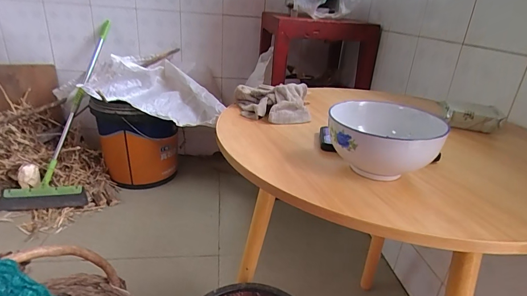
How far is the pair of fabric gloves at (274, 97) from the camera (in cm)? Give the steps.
Edges: (236, 104), (305, 102)
Actual size ≈ 13.4 cm
Apparent size = √((305 − 236)² + (104 − 102)²) = 69 px
Focal length ≈ 330 px
Depth = focal length × actual size / apparent size = 330 × 13.4 / 69 = 64.1 cm
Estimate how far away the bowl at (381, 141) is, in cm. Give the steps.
Edges: (327, 123), (449, 133)
Actual size ≈ 15.5 cm
Apparent size = √((449 − 327)² + (133 − 123)²) = 122 px
Depth = focal length × actual size / apparent size = 330 × 15.5 / 122 = 41.9 cm
